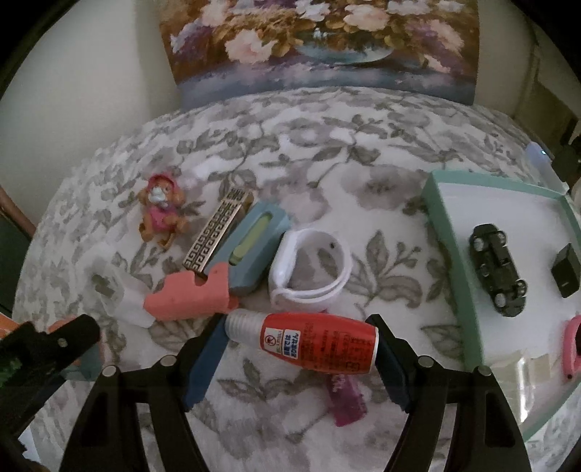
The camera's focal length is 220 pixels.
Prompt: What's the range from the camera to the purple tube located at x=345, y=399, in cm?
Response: Approximately 10.6 cm.

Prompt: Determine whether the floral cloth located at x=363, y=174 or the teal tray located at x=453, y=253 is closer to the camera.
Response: I'd say the teal tray.

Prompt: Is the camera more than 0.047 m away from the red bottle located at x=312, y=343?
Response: yes

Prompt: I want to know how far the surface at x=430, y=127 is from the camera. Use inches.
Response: 9.0 in from the camera.

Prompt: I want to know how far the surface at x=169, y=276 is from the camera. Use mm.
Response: Somewhere near 144 mm.

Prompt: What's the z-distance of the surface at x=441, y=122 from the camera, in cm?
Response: It's 23.6 cm away.

